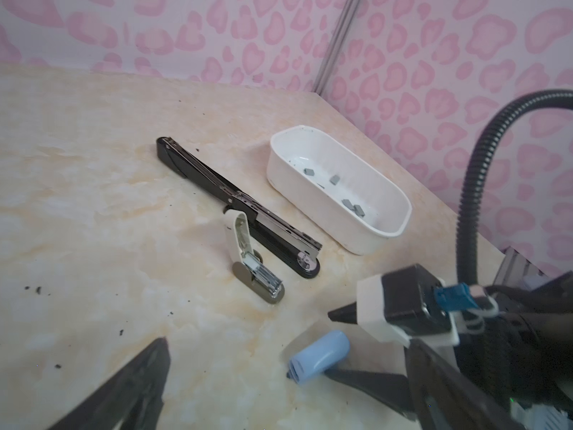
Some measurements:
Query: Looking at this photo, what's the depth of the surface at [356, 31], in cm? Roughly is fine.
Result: It's roughly 75 cm from the lens.
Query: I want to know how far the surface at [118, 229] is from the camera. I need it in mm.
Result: 267 mm.
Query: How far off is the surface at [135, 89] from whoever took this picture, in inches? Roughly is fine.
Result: The surface at [135, 89] sits about 18 in away.
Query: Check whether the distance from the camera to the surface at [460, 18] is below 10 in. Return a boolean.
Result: false
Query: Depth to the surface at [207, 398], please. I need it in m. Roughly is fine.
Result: It's 0.20 m away.
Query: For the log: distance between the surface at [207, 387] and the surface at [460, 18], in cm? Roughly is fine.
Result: I'd say 84 cm.
